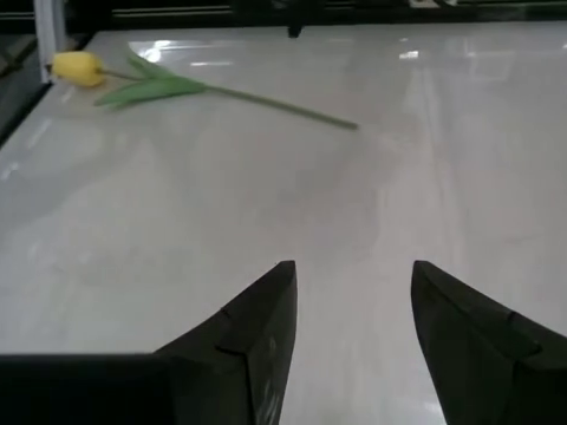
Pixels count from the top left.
the stem at (234,93) fingertip range: 33 centimetres.
pre-approach fingertip alignment for the leaf at (152,89): 18 centimetres to the left, then 4 centimetres up.
fingertip plane to the leaf at (152,89): 32 centimetres.
